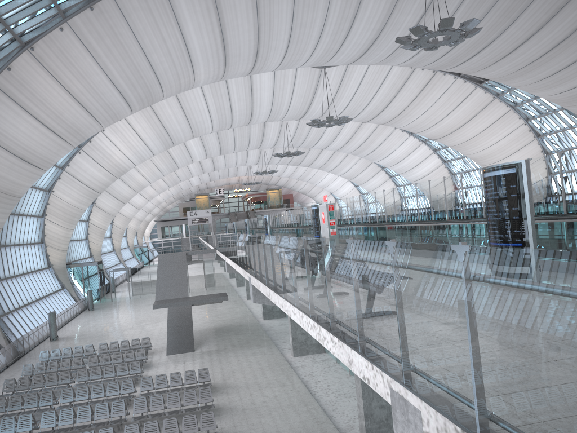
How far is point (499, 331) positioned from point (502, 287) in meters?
0.23

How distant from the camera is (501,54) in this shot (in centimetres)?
3335

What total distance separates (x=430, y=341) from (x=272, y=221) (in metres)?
44.4

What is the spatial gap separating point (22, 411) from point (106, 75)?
53.0ft

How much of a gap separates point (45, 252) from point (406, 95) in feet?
118

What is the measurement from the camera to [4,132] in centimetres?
2482

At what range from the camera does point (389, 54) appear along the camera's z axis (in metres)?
33.8

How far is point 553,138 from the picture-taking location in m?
48.3

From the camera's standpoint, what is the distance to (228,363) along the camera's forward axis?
23048 mm

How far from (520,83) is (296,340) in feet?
88.8

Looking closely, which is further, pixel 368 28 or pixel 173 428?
pixel 368 28

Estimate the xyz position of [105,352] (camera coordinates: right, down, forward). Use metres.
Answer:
(-9.62, 7.16, 26.30)

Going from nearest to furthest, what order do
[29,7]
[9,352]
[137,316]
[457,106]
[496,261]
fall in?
[496,261], [29,7], [9,352], [137,316], [457,106]

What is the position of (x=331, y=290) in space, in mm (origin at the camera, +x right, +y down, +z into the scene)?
(463, 789, 5364)

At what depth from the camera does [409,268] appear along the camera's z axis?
3373mm

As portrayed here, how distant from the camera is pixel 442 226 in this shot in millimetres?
12477

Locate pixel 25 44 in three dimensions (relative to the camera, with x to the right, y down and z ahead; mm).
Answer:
(-11720, -7634, 22232)

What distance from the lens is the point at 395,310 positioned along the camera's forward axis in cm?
367

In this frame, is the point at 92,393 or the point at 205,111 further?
the point at 205,111

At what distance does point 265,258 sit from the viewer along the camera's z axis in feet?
33.1

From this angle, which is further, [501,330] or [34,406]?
[34,406]

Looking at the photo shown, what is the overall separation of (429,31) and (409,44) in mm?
1418

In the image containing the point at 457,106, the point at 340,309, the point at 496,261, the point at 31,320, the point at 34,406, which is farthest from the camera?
the point at 457,106
